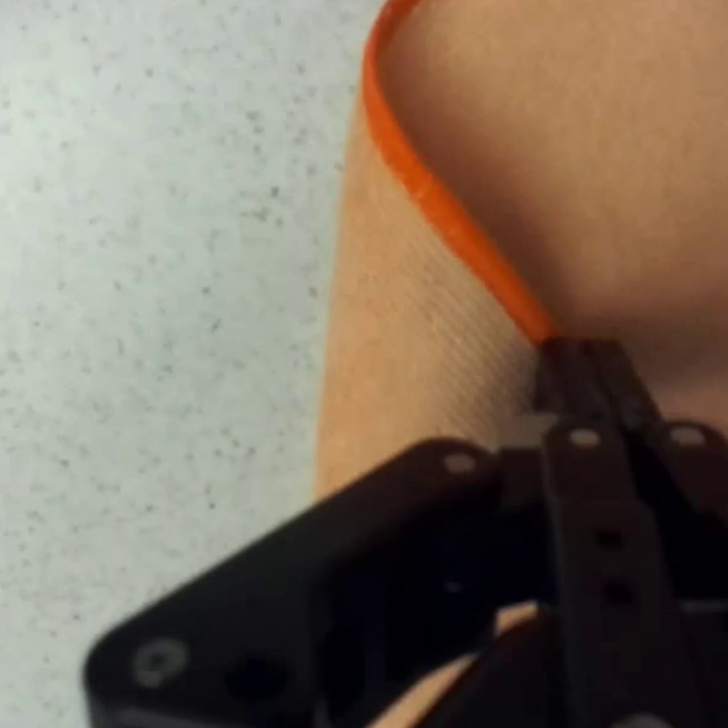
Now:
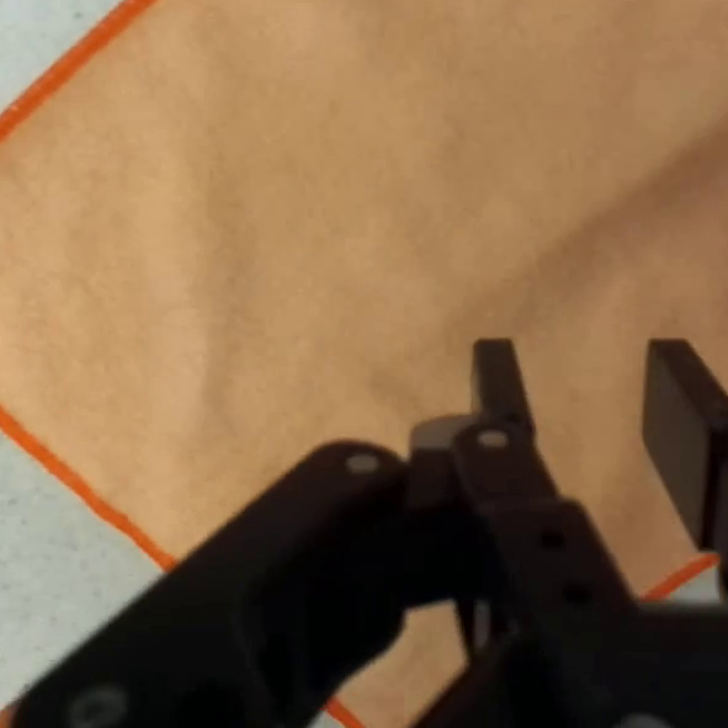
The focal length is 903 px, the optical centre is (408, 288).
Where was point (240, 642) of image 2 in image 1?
on the gripper
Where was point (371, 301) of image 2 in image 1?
hidden
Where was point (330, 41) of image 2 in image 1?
[697, 51]
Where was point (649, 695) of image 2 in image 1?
on the gripper
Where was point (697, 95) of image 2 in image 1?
out of view
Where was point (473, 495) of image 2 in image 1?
on the gripper
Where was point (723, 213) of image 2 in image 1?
out of view
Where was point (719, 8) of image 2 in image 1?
out of view
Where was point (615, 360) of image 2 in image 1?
out of view
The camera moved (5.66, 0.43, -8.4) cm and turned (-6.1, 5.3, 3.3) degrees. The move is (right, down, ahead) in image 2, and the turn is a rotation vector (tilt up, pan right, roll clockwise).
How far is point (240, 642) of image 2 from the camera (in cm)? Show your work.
In image 1: it moves with the camera, so can't triangulate
Depth ≈ 8.9 cm
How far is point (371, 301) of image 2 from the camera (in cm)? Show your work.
In image 1: hidden, so can't triangulate
Depth ≈ 28.3 cm
